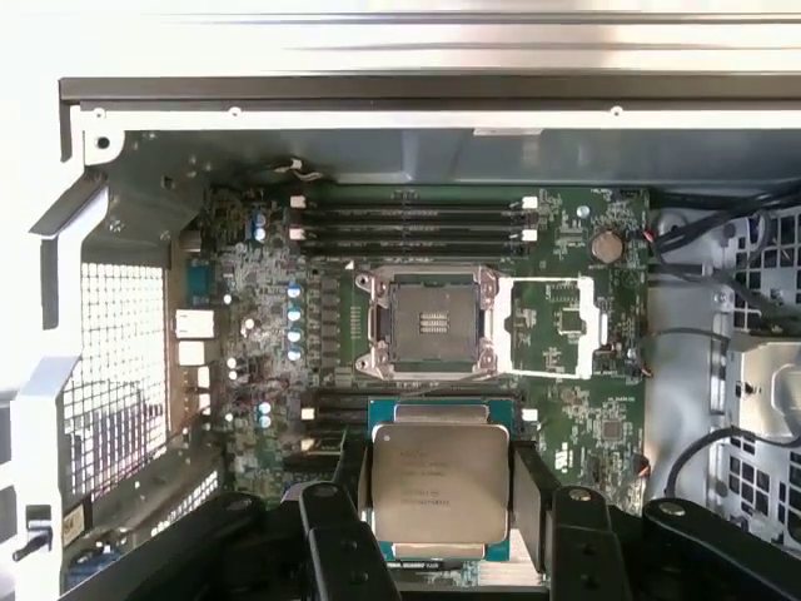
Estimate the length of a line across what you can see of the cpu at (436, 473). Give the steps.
True size ≈ 5.0 cm
Edge pixels: (436, 400), (436, 559)
Apparent size = 559 - 400 = 159 px
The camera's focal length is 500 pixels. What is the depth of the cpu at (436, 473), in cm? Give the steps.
Depth = focal length * true size / apparent size = 500 * 5.0 / 159 = 15.7 cm
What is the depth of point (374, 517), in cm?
15.5
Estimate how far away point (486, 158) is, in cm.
26.6
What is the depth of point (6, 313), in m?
0.356
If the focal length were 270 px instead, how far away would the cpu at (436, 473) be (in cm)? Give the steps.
Depth = focal length * true size / apparent size = 270 * 5.0 / 159 = 8.5 cm
